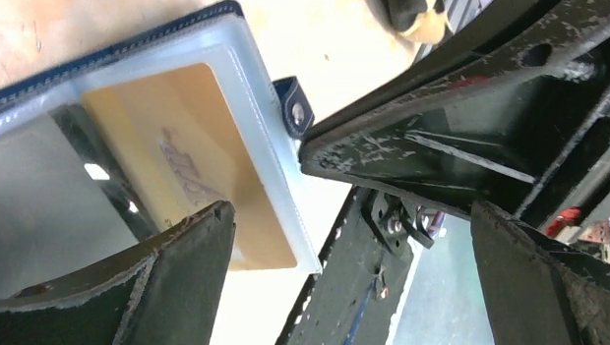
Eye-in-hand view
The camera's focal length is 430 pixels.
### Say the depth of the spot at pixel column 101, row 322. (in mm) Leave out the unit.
77

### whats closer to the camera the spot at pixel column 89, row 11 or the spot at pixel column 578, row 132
spot at pixel column 578, row 132

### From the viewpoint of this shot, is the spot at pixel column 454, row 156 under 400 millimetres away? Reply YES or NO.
YES.

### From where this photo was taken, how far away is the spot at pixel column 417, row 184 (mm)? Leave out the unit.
150

